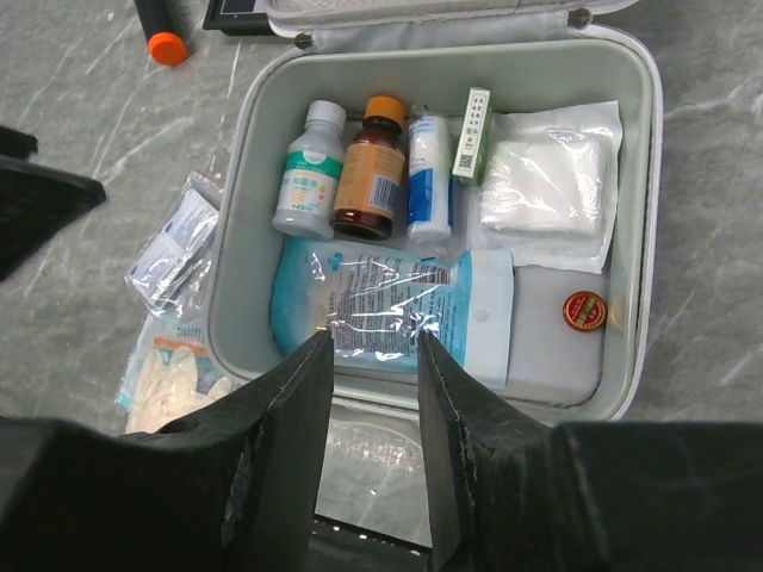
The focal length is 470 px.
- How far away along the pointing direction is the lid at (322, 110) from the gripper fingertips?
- That'd be 23.9 cm.
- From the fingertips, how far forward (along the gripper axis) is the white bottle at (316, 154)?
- Approx. 20.4 cm.
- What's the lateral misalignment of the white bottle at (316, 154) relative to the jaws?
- 5.0 cm to the left, approximately.
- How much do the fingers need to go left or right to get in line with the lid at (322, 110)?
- Roughly 4.7 cm to the left.
